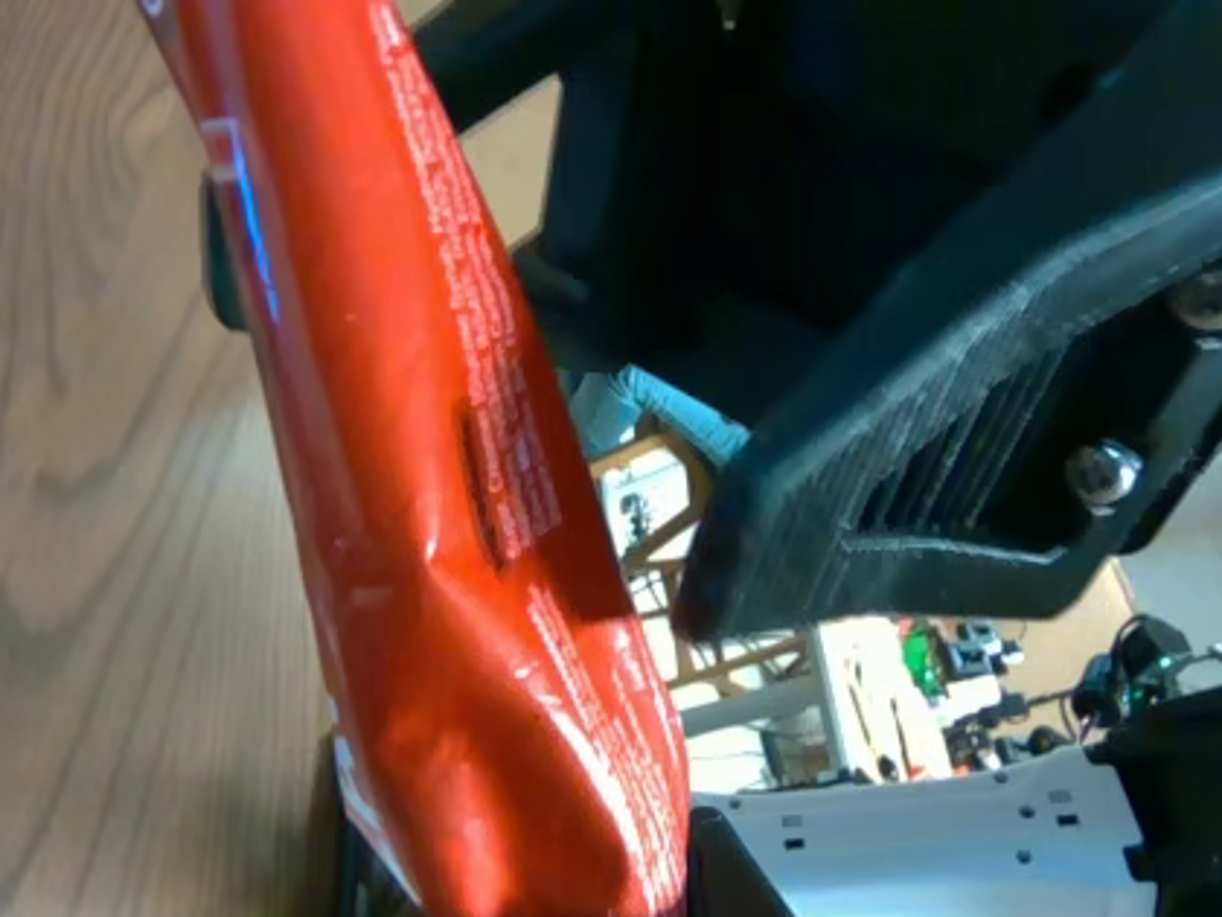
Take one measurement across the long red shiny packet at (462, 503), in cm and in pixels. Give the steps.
True span ≈ 2.0 cm
Opposite edges: (301, 546), (585, 472)
Apparent span = √((585 − 301)² + (546 − 472)²) = 293 px
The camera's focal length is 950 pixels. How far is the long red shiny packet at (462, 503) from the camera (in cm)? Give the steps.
Distance from the camera = focal length × true span / apparent span = 950 × 2.0 / 293 = 6.5 cm
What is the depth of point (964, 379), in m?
0.075
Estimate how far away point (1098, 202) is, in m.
0.077
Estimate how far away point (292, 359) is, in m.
0.055
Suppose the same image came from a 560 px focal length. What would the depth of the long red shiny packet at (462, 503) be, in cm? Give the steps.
Distance from the camera = focal length × true span / apparent span = 560 × 2.0 / 293 = 3.8 cm
